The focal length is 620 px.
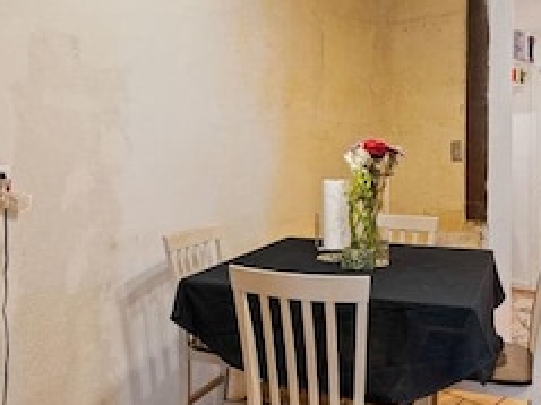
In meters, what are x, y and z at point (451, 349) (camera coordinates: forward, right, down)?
(1.75, 0.51, 0.41)

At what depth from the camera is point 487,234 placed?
3311 millimetres

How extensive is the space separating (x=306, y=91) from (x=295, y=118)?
0.18 metres

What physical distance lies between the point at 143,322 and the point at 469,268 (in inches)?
54.5

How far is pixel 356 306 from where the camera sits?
5.43 feet

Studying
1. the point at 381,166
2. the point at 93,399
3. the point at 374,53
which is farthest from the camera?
the point at 374,53

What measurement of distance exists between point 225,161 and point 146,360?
37.8 inches

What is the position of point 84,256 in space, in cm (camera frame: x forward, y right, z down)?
(251, -73, 20)

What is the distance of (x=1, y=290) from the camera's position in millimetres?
2291

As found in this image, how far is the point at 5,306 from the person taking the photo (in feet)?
7.58

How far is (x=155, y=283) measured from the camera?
9.04ft

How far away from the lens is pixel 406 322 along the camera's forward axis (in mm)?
1783

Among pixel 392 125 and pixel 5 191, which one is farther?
pixel 392 125

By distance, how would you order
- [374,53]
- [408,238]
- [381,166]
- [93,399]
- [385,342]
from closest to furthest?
[385,342] < [381,166] < [93,399] < [408,238] < [374,53]

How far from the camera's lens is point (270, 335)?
175 centimetres

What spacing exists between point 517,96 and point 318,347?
13.3ft

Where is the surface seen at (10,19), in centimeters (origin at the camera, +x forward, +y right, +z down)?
(222, -93, -66)

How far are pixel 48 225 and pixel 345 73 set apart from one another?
1913 mm

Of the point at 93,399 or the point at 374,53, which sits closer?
the point at 93,399

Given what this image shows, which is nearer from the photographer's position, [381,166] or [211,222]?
[381,166]

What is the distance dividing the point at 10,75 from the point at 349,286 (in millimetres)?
1464

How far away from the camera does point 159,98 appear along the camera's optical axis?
2.69m

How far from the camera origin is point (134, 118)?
2.61m
